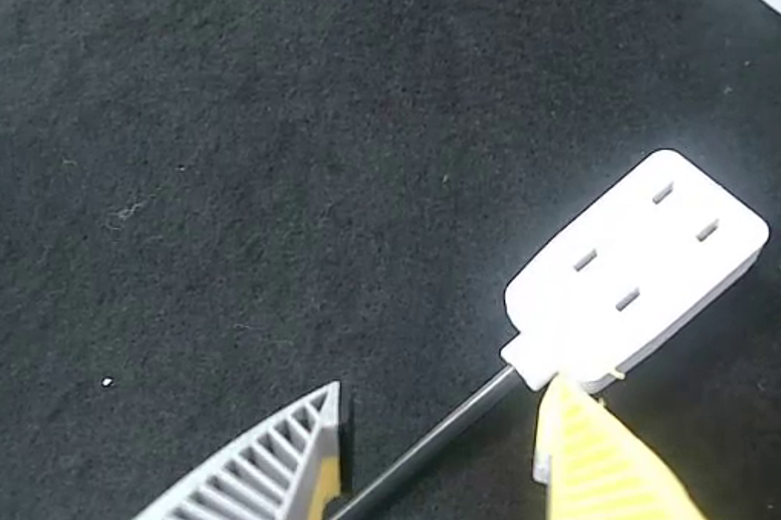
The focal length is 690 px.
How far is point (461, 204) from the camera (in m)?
0.18
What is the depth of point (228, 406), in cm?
17.5
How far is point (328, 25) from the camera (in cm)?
20.7
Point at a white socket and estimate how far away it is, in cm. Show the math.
Position in the image: (637, 265)
Edges: (516, 367), (725, 190)
Span in pixels = sqrt((725 - 516)^2 + (367 - 190)^2) = 274 px
True span: about 5.6 cm
Depth = focal length * true span / span in pixels = 690 * 5.6 / 274 = 14.1 cm
